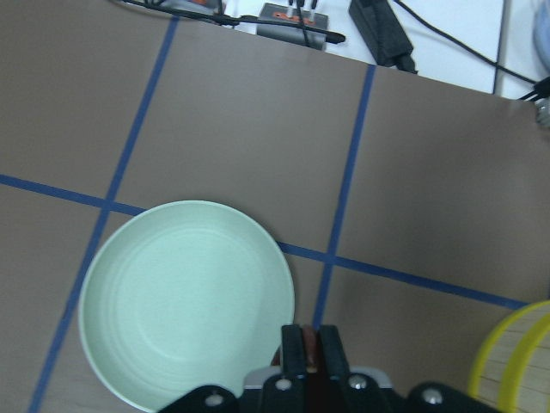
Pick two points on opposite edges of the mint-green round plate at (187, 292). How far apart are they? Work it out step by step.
Actual size: about 20.0 cm
Edges: (79, 322), (292, 283)
Size in pixels = sqrt((292 - 79)^2 + (322 - 283)^2) = 217 px
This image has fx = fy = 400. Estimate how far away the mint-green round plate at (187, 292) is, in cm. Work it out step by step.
Distance from the camera = focal length * actual size / size in pixels = 400 * 20.0 / 217 = 36.9 cm
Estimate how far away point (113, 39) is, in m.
0.462
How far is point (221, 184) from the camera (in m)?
0.431
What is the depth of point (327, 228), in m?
0.427
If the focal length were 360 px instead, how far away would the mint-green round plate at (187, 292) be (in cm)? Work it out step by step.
Distance from the camera = focal length * actual size / size in pixels = 360 * 20.0 / 217 = 33.2 cm
